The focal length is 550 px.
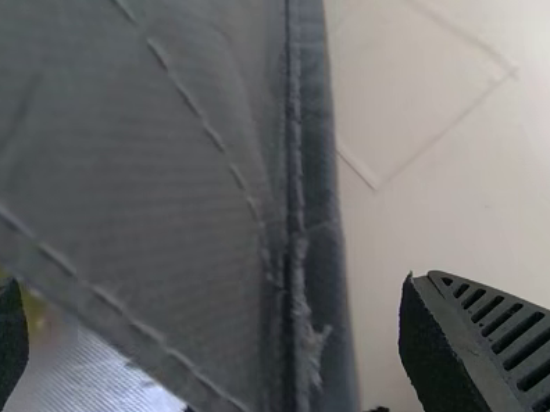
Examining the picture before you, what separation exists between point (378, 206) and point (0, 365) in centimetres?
11.0

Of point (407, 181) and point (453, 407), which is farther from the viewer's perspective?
point (407, 181)

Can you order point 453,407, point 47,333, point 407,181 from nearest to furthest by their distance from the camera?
point 453,407 < point 407,181 < point 47,333

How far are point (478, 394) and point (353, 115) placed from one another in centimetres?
12.0

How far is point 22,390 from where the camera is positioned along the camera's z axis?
18.6 centimetres

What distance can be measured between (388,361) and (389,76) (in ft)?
0.298

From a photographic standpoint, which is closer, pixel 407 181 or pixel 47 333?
pixel 407 181

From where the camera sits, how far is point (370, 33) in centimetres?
19.2

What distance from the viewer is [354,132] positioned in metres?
0.179

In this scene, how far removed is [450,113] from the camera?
0.546 ft

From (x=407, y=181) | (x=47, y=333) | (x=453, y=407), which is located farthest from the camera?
(x=47, y=333)

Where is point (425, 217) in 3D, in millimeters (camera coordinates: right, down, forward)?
(43, 3, 157)

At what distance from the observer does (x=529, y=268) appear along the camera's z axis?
0.455ft

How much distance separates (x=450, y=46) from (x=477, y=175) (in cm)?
4.6

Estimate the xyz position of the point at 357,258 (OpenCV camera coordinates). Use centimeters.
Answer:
(2.4, 1.6, 16.2)

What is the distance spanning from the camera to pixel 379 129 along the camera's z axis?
0.575 ft

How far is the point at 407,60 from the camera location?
181 millimetres

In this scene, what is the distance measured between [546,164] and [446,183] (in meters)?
0.026

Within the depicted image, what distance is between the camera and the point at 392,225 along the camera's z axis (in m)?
0.161

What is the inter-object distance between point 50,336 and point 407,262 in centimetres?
13.0

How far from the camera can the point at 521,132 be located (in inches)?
6.05

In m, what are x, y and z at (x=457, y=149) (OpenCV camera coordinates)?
(0.052, -0.016, 0.161)
